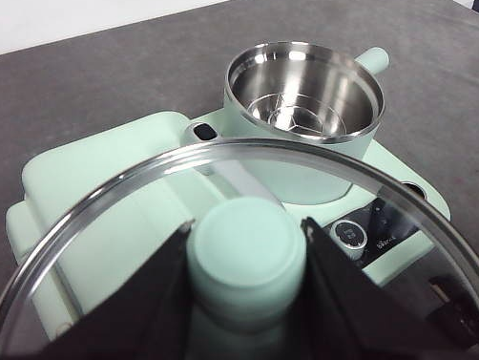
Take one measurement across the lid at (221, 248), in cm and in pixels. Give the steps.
True size ≈ 14.8 cm
Edge pixels: (33, 248), (469, 248)
Apparent size = 469 − 33 = 436 px
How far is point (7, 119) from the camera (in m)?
0.546
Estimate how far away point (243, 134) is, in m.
0.399
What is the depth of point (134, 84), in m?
0.621
